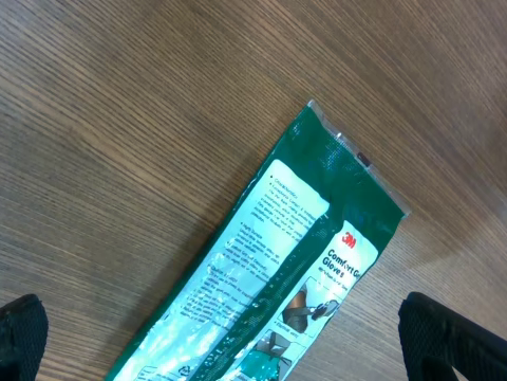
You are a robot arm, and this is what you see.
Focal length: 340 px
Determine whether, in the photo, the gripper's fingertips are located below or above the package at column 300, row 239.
The gripper's fingertips appear below the package at column 300, row 239 in the photo.

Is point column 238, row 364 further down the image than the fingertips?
Yes.

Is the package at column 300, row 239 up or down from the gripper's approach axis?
For pointing at the package at column 300, row 239, the required vertical shift in the end effector's frame is down.

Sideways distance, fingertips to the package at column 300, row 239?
52 mm to the right to line up with the package at column 300, row 239.

